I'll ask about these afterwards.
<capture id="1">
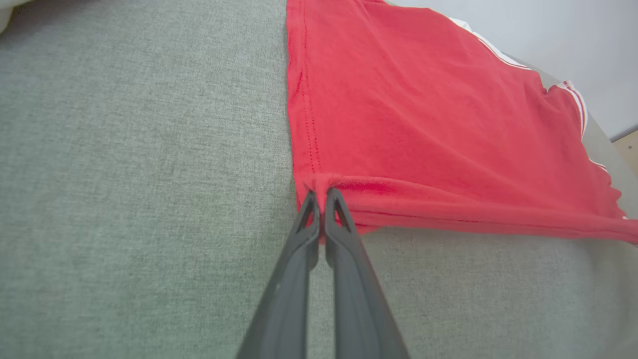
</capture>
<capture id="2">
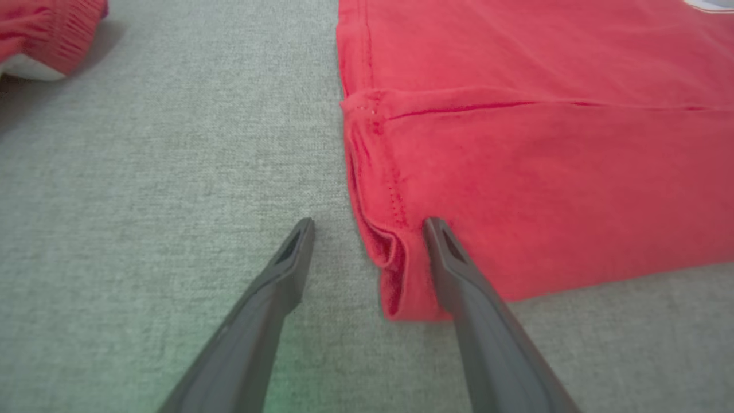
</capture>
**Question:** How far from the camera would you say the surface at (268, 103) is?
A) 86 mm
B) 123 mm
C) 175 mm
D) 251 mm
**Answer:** B)

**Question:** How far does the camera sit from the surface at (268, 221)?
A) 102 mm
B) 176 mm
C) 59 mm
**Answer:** A)

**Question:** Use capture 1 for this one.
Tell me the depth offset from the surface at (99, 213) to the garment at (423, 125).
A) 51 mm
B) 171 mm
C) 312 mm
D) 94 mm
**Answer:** D)

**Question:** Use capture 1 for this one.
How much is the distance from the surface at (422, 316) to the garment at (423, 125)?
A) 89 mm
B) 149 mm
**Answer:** B)

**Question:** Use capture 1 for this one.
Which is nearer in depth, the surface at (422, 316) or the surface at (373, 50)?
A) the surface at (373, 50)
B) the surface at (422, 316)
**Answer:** B)

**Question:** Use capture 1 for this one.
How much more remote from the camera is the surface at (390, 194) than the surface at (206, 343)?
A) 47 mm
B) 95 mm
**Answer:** A)

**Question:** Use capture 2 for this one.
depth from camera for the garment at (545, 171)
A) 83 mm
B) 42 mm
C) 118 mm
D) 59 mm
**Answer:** C)

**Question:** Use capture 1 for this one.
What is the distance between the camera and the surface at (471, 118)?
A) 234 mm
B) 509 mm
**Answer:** A)

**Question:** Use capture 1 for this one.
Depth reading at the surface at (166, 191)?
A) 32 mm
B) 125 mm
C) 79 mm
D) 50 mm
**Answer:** B)

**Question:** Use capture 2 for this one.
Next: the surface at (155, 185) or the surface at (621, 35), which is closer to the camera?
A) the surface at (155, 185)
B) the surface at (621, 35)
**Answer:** A)

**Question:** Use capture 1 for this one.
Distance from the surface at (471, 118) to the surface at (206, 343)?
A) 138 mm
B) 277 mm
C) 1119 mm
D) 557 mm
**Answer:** B)

